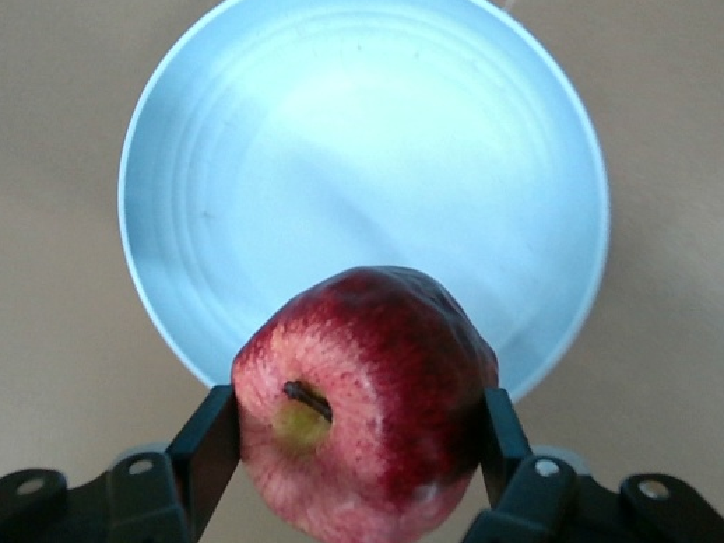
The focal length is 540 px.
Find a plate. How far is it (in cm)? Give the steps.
Location: (355, 114)
Edges: (121, 167), (607, 187)
Apparent span = sqrt((607 - 121)^2 + (187 - 167)^2) = 486 px
True span: about 19.4 cm
Depth = focal length * true span / apparent span = 540 * 19.4 / 486 = 21.6 cm
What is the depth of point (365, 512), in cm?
12.4
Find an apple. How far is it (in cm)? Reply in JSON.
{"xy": [362, 379], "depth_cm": 12.7}
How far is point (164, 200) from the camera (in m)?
0.23
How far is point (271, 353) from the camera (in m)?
0.14
